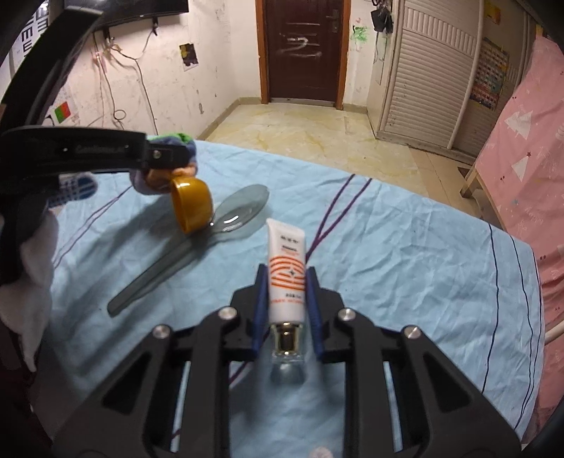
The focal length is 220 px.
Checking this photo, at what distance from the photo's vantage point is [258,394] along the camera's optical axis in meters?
0.09

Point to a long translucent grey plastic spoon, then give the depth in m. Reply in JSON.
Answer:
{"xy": [197, 243], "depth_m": 0.148}

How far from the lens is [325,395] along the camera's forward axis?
3.39 inches

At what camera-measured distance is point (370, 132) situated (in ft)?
5.82

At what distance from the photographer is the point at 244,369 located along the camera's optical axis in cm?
9.6

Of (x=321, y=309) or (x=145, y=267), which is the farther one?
(x=145, y=267)

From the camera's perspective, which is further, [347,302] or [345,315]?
[347,302]

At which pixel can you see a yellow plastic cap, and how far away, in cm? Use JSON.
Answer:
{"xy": [192, 205], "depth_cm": 13.7}

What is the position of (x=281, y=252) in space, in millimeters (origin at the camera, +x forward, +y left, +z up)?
(114, 2, -16)

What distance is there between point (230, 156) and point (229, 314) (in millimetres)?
174

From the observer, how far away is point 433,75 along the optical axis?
3.576ft

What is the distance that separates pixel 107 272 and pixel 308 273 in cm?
15.8

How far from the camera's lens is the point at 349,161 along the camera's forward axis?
1.47 metres

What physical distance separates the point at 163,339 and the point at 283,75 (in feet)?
8.20

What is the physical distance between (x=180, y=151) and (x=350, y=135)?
183.6 cm

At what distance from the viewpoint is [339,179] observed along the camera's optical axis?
0.614 ft

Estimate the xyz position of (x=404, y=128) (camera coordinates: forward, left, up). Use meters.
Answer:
(1.551, -1.022, 0.810)

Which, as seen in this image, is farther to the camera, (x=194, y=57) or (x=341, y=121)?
(x=341, y=121)

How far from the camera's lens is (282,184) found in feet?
0.60
